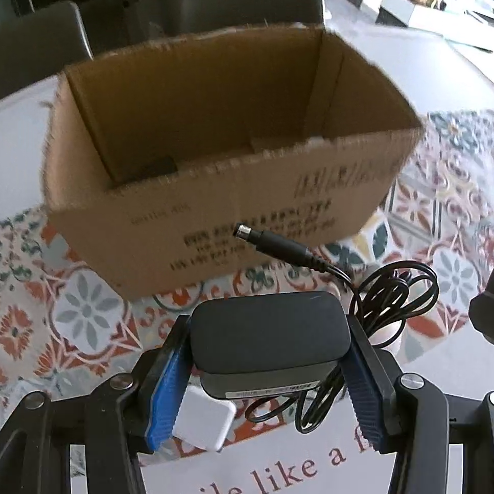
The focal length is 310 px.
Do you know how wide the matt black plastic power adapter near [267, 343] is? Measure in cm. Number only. 5.1
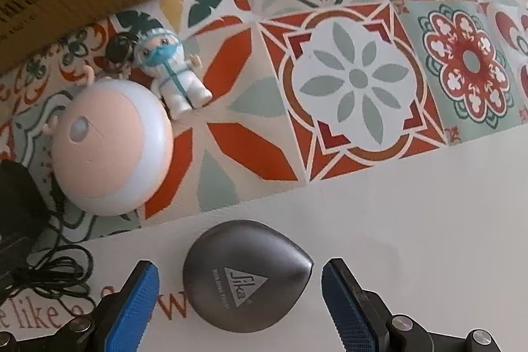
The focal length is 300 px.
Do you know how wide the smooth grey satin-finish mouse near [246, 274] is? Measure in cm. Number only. 5.3
